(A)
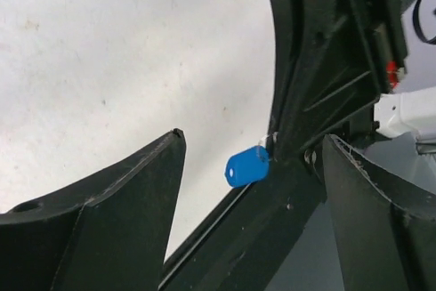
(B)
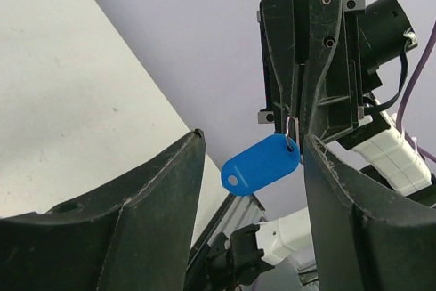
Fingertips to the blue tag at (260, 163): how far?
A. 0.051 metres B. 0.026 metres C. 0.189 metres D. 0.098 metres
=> B
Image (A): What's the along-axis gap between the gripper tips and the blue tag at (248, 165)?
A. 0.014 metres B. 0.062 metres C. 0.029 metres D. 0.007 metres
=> C
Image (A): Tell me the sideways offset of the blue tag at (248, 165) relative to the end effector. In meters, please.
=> Left by 0.005 metres.
